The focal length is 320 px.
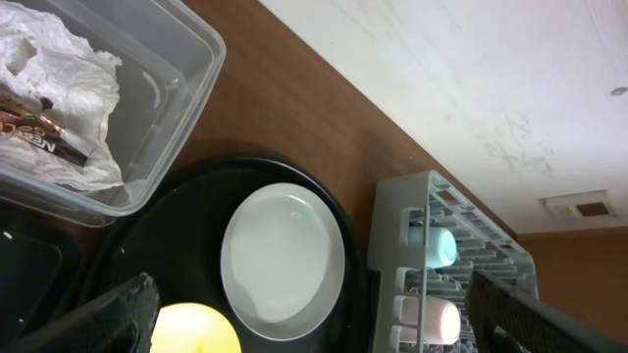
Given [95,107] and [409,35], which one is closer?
[95,107]

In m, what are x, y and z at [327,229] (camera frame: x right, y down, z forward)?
(0.019, 0.076, 0.463)

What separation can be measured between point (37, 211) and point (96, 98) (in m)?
0.10

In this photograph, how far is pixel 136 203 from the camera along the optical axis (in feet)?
0.72

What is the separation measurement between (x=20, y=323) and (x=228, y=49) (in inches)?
14.14

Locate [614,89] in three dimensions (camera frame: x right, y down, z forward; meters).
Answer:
(0.472, -0.138, 0.496)

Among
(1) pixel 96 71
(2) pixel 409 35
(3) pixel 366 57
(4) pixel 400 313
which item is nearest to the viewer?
(1) pixel 96 71

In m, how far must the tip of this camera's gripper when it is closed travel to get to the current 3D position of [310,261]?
0.35

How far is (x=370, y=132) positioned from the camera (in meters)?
0.61

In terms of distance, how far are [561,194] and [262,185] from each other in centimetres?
78.0

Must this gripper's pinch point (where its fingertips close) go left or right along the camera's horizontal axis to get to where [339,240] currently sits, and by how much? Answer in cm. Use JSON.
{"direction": "right", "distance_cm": 3.7}

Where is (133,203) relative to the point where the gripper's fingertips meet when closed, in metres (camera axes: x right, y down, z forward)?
(-0.124, -0.016, 0.124)

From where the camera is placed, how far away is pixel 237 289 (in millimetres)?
362

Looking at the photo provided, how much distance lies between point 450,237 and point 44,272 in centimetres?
49.4

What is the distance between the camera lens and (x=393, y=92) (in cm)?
60.4

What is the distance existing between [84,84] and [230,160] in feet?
0.52

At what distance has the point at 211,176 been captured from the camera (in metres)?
0.37

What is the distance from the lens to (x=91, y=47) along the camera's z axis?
31.0cm

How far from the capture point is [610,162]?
64.4cm

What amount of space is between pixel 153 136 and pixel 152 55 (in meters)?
0.09

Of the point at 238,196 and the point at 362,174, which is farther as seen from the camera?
the point at 362,174

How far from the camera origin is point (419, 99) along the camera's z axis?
23.86 inches

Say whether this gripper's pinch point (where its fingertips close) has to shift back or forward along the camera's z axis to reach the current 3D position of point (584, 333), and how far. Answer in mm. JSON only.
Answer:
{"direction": "back", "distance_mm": 36}

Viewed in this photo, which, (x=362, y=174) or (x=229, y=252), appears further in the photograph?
(x=362, y=174)

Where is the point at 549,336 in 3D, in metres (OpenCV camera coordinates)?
(0.047, 0.032, 0.063)

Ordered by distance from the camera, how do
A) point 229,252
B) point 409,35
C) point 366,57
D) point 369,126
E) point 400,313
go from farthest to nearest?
point 369,126
point 366,57
point 409,35
point 400,313
point 229,252

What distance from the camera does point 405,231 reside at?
1.638 feet
